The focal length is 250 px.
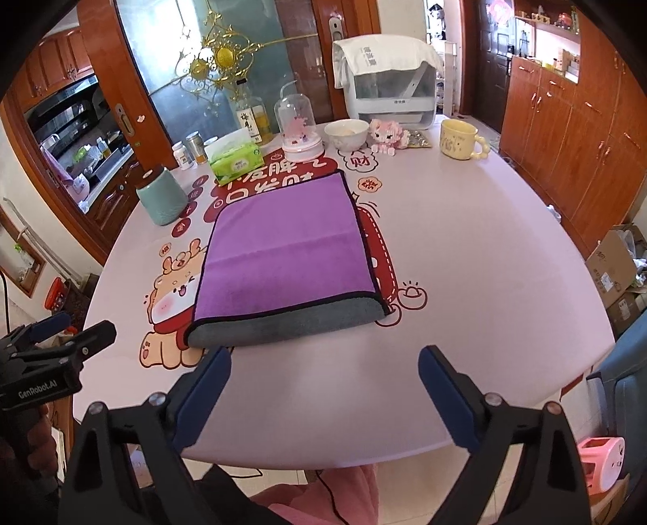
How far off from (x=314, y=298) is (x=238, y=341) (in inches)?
4.85

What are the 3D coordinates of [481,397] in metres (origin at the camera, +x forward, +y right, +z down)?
(0.068, 0.056, 0.043)

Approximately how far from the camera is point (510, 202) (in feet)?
1.310

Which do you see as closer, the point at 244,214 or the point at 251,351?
the point at 251,351

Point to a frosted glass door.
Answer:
(227, 52)

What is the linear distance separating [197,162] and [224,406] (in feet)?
2.514

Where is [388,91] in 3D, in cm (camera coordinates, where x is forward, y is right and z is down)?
(51.3, 17.2, -50.3)

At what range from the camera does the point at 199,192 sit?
0.588 metres

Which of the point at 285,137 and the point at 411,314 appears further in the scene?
the point at 285,137

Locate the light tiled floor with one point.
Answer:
(503, 482)

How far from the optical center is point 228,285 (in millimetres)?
382

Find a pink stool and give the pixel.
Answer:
(598, 456)

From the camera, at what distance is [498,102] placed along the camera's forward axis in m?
1.783

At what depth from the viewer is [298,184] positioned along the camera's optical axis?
1.659 feet

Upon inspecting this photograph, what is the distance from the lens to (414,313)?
1.026ft

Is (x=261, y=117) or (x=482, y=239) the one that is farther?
(x=261, y=117)

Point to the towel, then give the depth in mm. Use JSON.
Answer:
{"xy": [287, 250], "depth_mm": 404}

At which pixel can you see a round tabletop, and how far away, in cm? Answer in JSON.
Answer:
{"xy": [466, 259], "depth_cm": 34.6}

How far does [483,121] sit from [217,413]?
363.7 centimetres

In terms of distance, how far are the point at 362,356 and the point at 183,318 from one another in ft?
0.970

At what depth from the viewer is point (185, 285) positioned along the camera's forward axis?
0.405 metres

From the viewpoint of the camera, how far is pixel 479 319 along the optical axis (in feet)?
0.950
